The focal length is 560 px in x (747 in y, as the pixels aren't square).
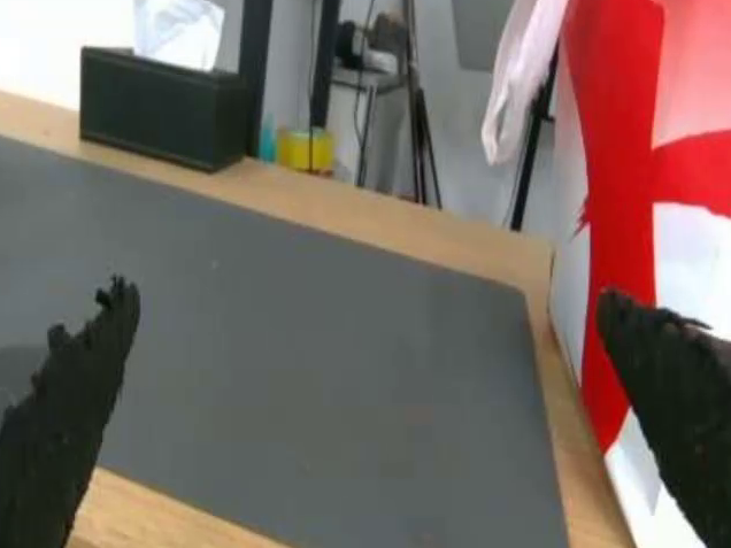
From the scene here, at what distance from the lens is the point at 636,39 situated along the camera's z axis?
0.28 meters

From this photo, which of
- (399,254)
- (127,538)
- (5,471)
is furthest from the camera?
(399,254)

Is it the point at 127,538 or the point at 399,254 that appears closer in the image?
the point at 127,538

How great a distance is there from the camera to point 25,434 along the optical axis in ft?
0.27

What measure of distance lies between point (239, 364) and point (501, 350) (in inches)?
8.75

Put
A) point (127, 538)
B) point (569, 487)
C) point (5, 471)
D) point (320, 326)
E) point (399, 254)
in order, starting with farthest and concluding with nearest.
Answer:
point (399, 254)
point (320, 326)
point (569, 487)
point (127, 538)
point (5, 471)

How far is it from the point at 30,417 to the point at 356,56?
229.7 centimetres

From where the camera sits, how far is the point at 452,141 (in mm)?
2962

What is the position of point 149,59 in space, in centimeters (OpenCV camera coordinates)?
(-29.5, -22.0, 74.3)

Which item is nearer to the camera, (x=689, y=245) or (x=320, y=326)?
(x=689, y=245)

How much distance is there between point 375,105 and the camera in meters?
2.39

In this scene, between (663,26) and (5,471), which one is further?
(663,26)

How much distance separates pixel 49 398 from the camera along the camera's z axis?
0.09 m

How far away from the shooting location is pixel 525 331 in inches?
20.37

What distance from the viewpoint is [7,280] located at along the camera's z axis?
394 millimetres

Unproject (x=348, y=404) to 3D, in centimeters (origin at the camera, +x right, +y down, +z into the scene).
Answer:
(-1.1, 6.4, 35.9)

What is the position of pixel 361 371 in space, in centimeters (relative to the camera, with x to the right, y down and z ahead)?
(-0.4, 5.3, 39.4)

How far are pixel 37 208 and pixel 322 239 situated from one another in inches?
11.25

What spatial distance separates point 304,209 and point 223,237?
0.518ft

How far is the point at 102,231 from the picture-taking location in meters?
0.51

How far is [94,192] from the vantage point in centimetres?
58.6

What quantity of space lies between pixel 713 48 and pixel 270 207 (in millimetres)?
501
